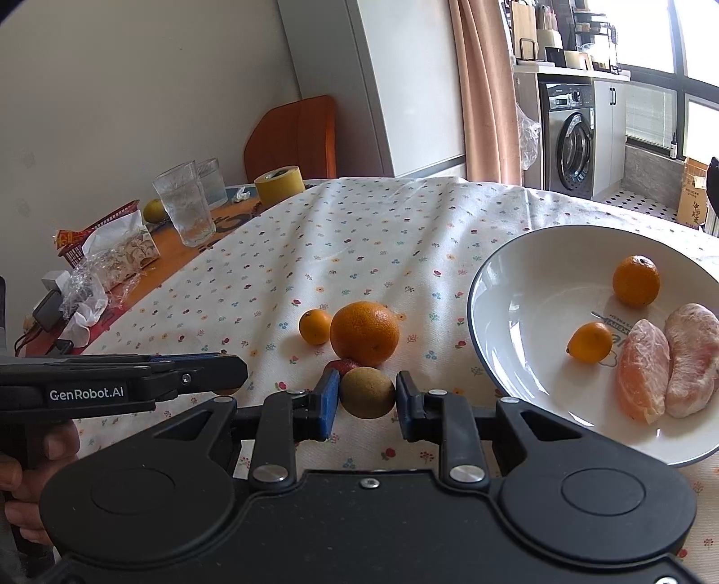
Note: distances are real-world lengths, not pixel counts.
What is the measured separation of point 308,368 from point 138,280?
36.9 centimetres

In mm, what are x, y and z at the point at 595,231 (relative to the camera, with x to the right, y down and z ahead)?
(183, -53, 223)

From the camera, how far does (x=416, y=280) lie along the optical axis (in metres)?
0.27

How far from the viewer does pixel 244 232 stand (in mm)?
428

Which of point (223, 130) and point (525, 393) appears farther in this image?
point (223, 130)

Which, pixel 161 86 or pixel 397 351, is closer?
pixel 397 351

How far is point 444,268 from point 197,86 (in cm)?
125.1

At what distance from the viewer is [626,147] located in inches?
68.80

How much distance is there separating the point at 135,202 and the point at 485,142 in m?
1.08

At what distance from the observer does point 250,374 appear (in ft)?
0.75

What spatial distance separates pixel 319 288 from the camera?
29.5cm

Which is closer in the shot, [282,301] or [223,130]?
[282,301]

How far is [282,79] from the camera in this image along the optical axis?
1124 millimetres

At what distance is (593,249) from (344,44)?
96.1cm

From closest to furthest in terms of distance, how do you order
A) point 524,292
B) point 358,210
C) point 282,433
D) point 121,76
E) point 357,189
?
point 282,433 < point 524,292 < point 358,210 < point 357,189 < point 121,76

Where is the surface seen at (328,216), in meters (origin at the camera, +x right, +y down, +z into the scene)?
(-0.053, -0.103, 0.423)

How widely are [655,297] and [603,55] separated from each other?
257.6 cm

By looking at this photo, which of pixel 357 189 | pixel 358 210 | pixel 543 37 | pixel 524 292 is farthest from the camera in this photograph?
pixel 543 37

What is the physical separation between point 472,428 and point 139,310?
1.306ft

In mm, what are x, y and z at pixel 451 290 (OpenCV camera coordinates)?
(65, -5, 260)

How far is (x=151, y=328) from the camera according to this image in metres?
0.30

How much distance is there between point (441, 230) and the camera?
32.2 cm

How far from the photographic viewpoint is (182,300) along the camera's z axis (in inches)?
13.14
